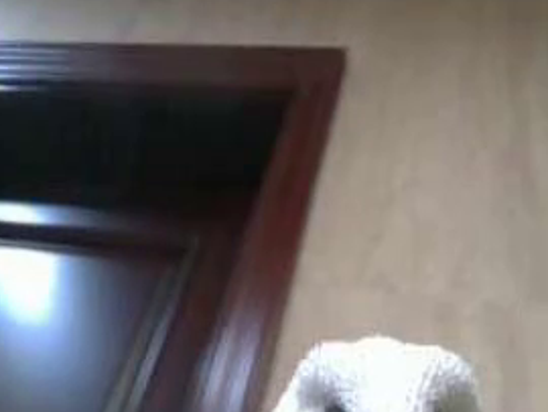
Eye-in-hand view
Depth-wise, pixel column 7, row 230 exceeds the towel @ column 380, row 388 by 87.1 centimeters.
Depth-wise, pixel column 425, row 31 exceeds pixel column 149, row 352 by 19.3 centimeters.
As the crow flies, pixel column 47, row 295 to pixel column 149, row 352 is 19.4 centimeters.
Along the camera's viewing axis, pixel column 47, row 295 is 96.4 centimeters out.
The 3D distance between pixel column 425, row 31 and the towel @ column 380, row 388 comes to 91.7 centimeters.
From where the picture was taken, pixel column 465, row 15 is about 106.6 centimeters away.
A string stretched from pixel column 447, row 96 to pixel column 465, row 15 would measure 19.1 centimeters.
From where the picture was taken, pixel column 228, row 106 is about 100.9 centimeters away.
